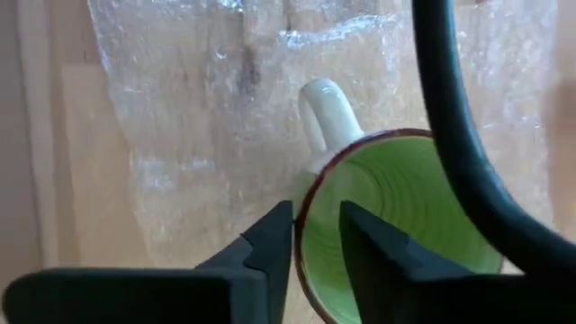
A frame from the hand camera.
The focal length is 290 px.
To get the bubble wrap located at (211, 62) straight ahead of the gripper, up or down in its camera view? In the picture, up.
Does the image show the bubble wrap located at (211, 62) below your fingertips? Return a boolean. False.
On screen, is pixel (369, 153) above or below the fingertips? In the photo, pixel (369, 153) is above the fingertips.
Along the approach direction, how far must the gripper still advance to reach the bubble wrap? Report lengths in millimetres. 123 mm more.
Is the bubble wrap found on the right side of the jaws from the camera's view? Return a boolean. False
